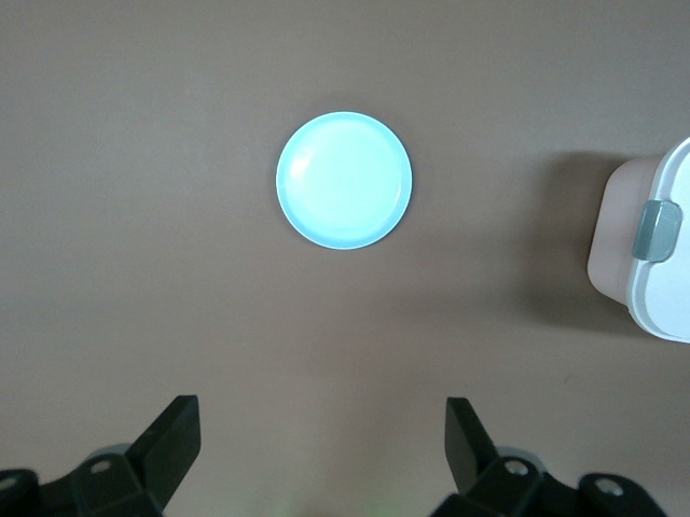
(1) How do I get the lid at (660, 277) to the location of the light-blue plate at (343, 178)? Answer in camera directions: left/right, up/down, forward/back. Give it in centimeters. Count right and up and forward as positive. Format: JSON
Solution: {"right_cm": -35.1, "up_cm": 13.4, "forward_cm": 12.9}
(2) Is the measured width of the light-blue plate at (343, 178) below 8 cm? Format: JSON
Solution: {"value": false}
